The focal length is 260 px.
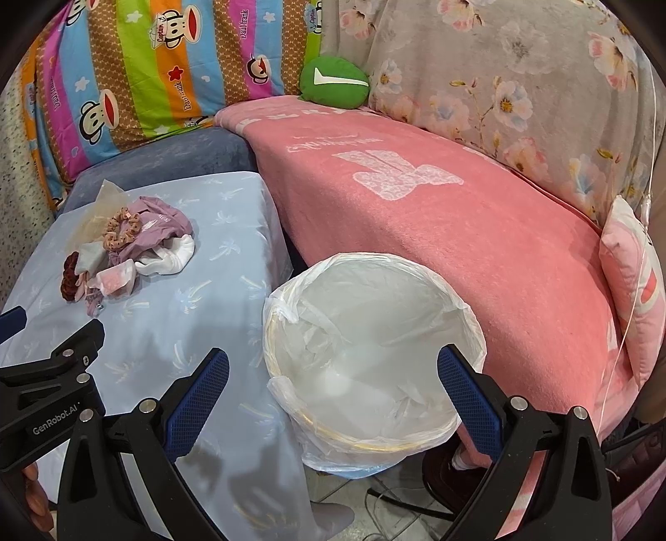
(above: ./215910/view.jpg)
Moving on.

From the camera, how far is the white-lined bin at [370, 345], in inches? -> 17.7 inches.
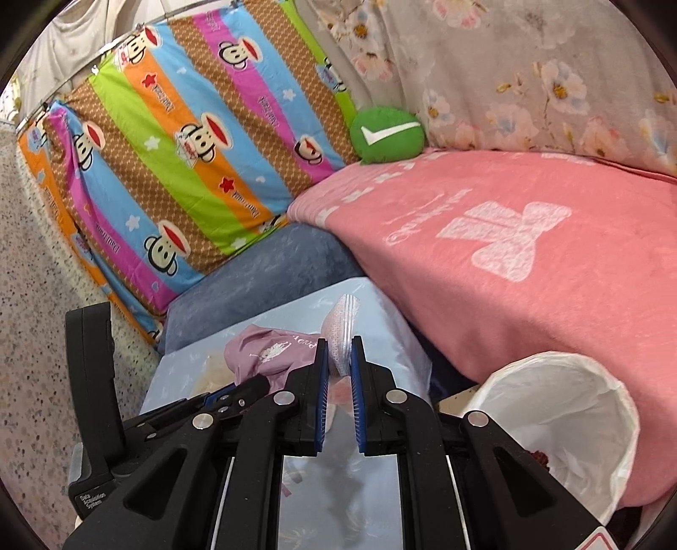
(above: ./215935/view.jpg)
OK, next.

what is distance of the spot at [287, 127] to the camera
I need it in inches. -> 37.6 inches.
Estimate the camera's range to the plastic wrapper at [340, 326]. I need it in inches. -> 4.8 inches.
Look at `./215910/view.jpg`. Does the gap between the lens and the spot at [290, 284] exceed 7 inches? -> Yes.
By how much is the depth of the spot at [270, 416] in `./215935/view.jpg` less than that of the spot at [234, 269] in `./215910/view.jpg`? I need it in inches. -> 10.1 inches.
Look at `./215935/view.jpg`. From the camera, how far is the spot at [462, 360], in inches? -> 18.2 inches.
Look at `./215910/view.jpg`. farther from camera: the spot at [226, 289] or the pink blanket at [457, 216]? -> The pink blanket at [457, 216].
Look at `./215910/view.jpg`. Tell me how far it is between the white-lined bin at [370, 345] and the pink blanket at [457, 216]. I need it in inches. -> 10.9 inches.
